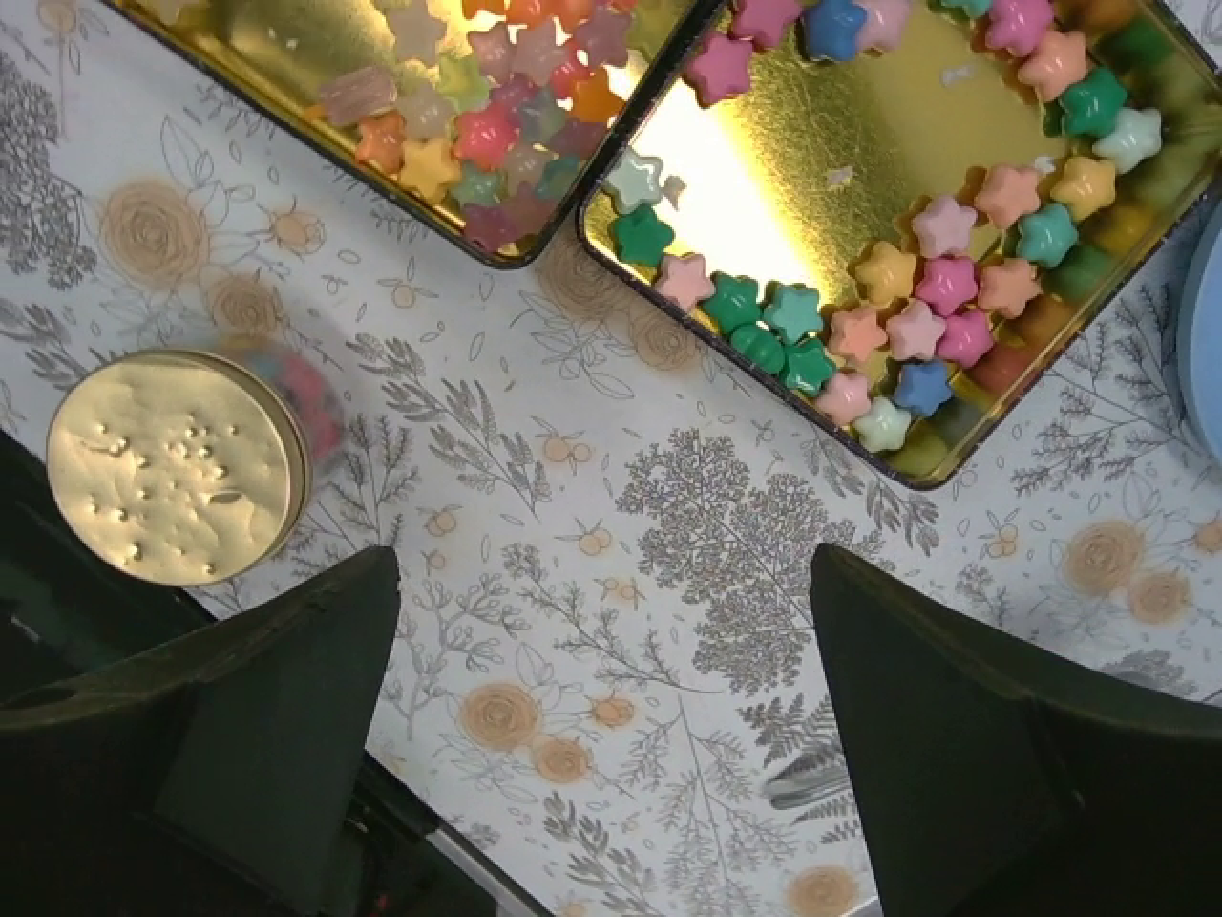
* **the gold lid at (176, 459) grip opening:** 8.3 cm.
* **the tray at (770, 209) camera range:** 29.3 cm.
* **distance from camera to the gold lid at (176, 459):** 25.1 cm.
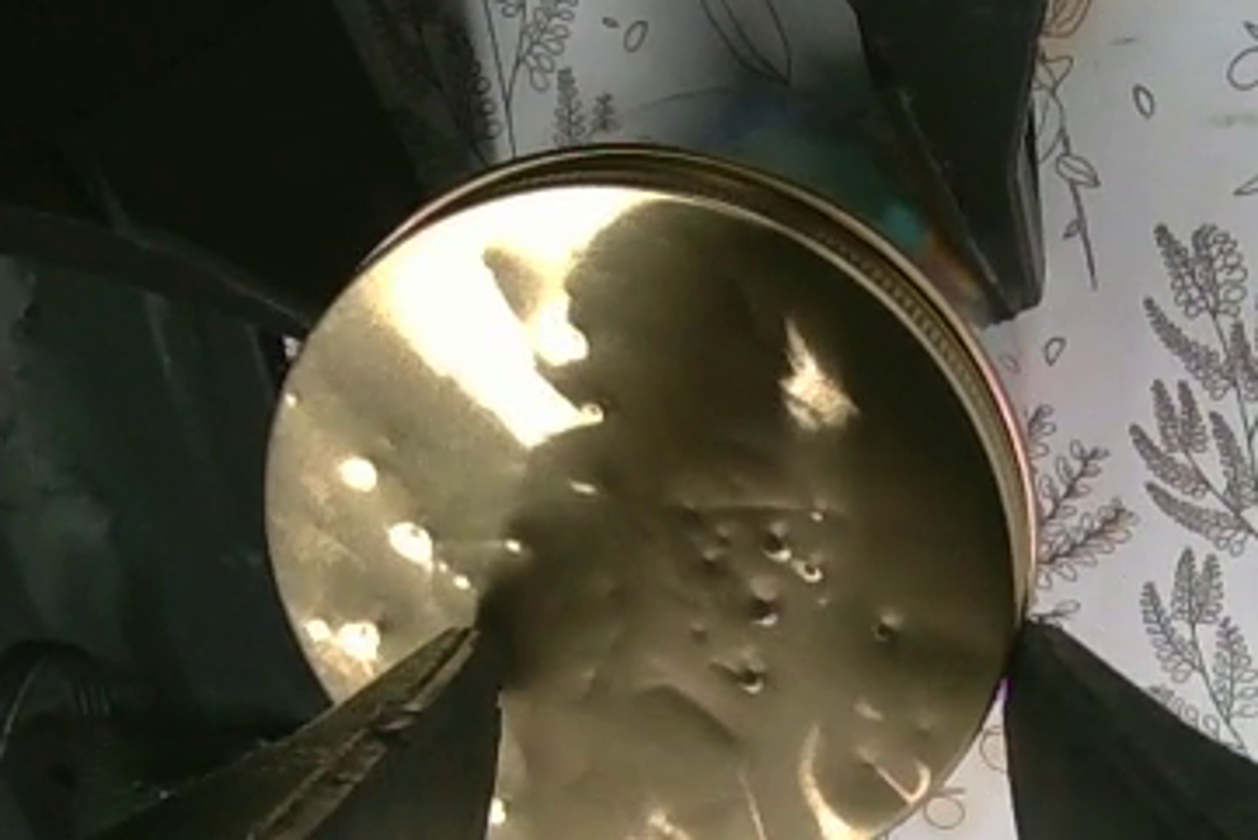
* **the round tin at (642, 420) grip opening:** 8.0 cm.
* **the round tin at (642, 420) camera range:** 13.7 cm.
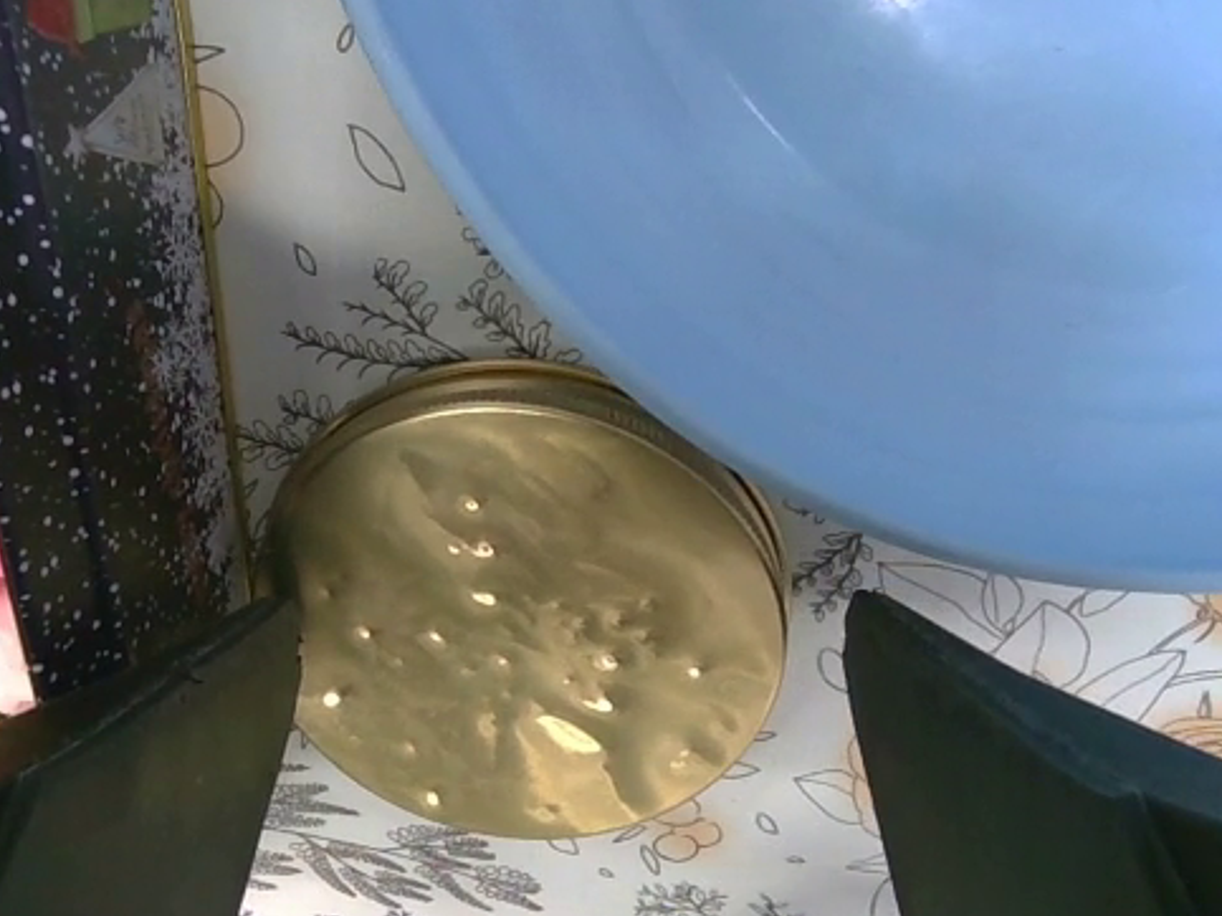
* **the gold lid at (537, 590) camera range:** 13.8 cm.
